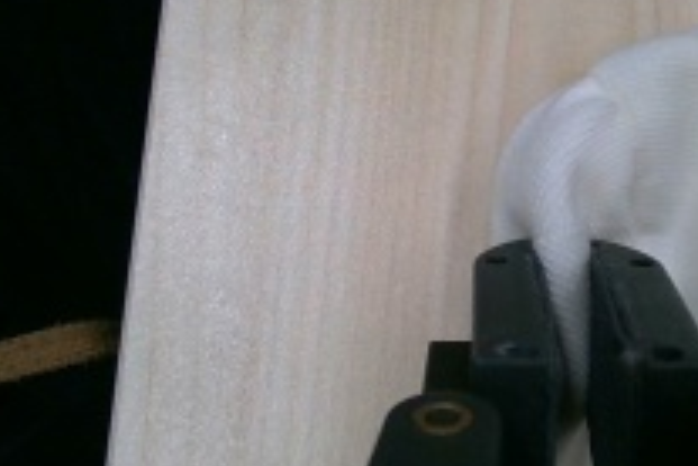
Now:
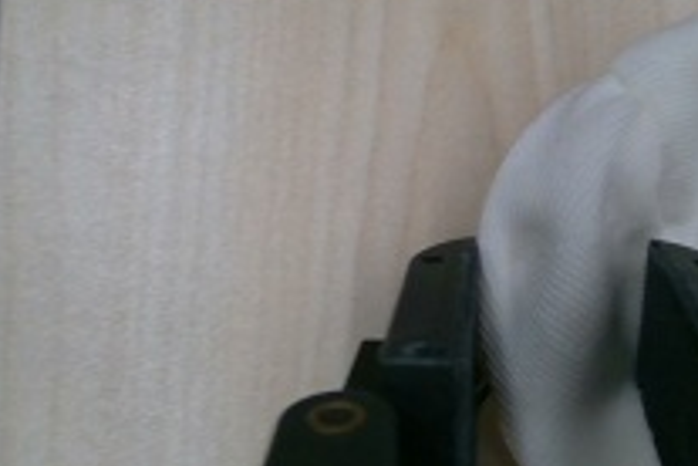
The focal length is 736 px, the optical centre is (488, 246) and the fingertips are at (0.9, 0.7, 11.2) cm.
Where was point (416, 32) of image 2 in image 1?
[534, 61]
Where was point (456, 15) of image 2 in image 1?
[570, 45]
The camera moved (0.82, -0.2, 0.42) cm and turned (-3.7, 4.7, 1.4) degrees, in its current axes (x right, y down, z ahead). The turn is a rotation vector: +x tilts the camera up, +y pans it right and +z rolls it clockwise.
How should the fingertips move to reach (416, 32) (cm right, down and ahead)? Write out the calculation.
Match in image 1: (534, 61)
Lens distortion: small
With the camera's turn undone = (534, 61) rotated by (3.7, -4.7, -1.4) degrees = (469, 10)
Parallax in x = 469 − 416 = 53 px
Pixels from centre = 469 − 488 = -19 px
Depth = (focal length × move right − pixels from centre × move ahead) ÷ parallax = (736 × 0.82 − (-19) × 0.42) ÷ 53 = (603.52 − (-7.98)) ÷ 53 = 611.5 ÷ 53 = 11.5 cm
Right of the camera = (x − centre x) × depth ÷ focal length = (416 − 488) × 11.5 ÷ 736 = -1.1 cm
Down from the camera = (y − centre y) × depth ÷ focal length = (32 − 246) × 11.5 ÷ 736 = -3.3 cm
From the fingertips = (right, down, depth) − fingertips = (-1.1, -3.3, 11.5) − (0.9, 0.7, 11.2) = (-2.0, -4.0, 0.3) cm
Is that point where the fingertips would close? no
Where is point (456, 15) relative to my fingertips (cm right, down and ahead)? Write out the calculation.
Match in image 1: (570, 45)
Lens distortion: small
With the camera's turn undone = (570, 45) rotated by (3.7, -4.7, -1.4) degrees = (505, -7)
Parallax in x = 505 − 456 = 49 px
Pixels from centre = 505 − 488 = 17 px
Depth = (focal length × move right − pixels from centre × move ahead) ÷ parallax = (736 × 0.82 − 17 × 0.42) ÷ 49 = (603.52 − 7.14) ÷ 49 = 596.38 ÷ 49 = 12.2 cm
Right of the camera = (x − centre x) × depth ÷ focal length = (456 − 488) × 12.2 ÷ 736 = -0.5 cm
Down from the camera = (y − centre y) × depth ÷ focal length = (15 − 246) × 12.2 ÷ 736 = -3.8 cm
From the fingertips = (right, down, depth) − fingertips = (-0.5, -3.8, 12.2) − (0.9, 0.7, 11.2) = (-1.4, -4.5, 1.0) cm
Is that point where the fingertips would close? no
